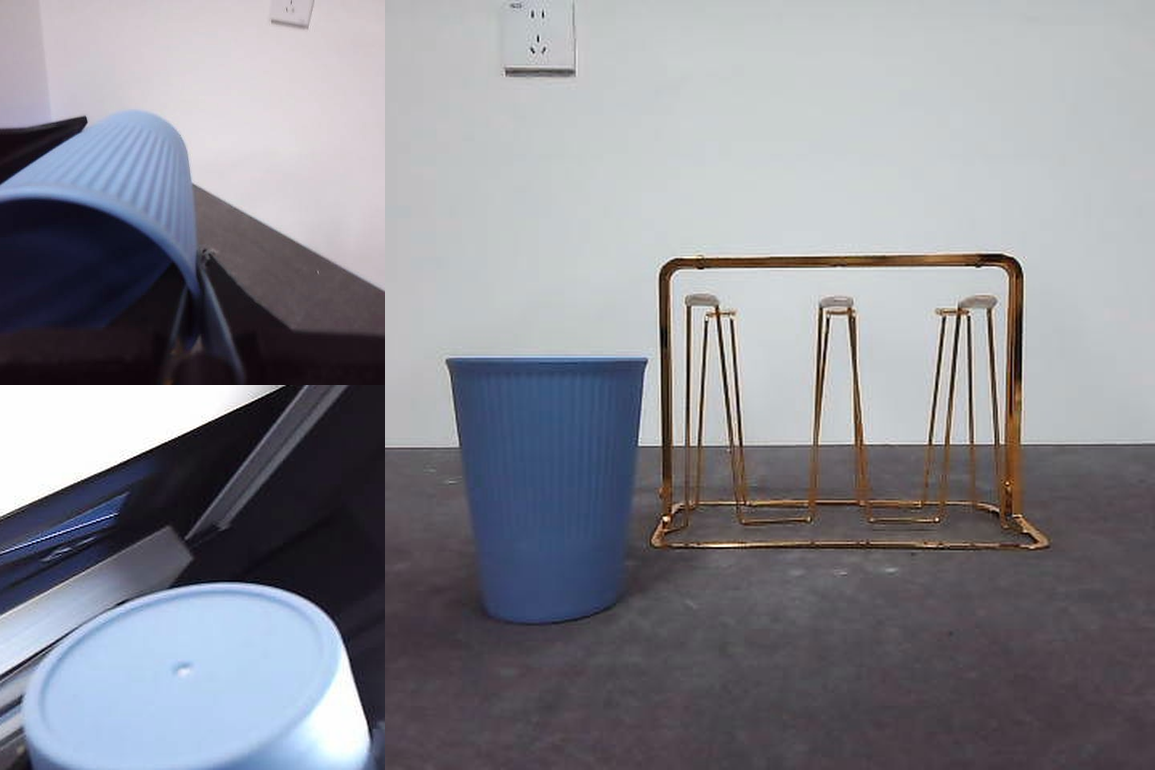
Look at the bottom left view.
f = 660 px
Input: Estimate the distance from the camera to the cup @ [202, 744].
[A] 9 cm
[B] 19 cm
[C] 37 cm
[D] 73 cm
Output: [A]
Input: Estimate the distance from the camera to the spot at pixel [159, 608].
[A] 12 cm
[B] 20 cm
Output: [A]
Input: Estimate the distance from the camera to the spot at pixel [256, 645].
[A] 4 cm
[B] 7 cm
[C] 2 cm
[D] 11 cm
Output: [D]
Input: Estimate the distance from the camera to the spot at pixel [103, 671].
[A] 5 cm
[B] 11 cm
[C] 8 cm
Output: [B]
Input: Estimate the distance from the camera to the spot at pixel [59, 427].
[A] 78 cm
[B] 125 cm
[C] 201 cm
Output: [A]
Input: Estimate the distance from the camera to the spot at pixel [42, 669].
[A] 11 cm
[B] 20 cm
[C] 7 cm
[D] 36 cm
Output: [A]
